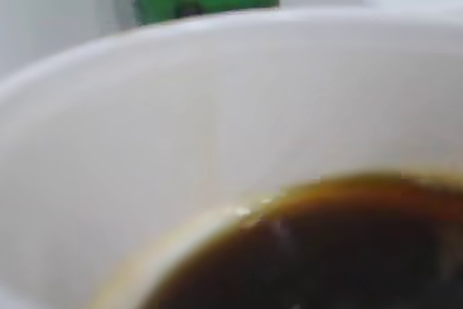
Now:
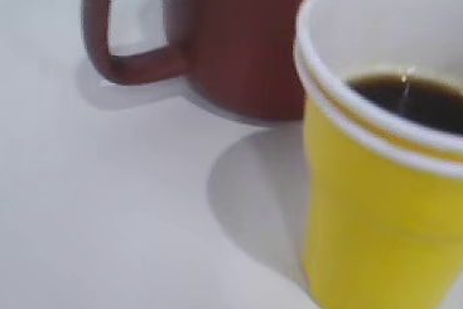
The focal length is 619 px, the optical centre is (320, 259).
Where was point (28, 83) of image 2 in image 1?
out of view
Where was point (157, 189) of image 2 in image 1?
out of view
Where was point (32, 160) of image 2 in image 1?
out of view
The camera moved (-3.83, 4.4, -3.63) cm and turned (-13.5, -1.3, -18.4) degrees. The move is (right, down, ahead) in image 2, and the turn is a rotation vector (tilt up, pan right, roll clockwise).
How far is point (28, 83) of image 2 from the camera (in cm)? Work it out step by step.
Match in image 1: out of view, so can't triangulate
Depth by eye ≈ 24.2 cm
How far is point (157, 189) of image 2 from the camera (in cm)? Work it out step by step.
Match in image 1: out of view, so can't triangulate
Depth by eye ≈ 21.5 cm
